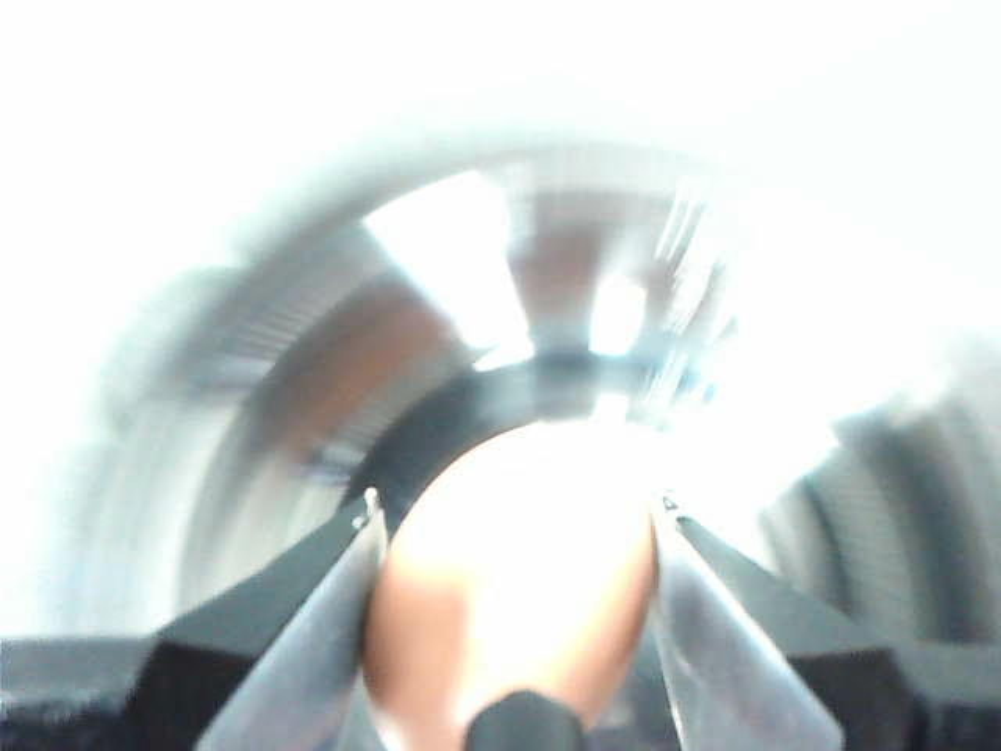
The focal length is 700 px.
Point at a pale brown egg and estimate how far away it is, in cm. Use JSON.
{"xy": [516, 579], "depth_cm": 10.1}
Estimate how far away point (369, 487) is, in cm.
22.5
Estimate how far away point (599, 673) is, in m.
0.100
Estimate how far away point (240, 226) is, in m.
0.203
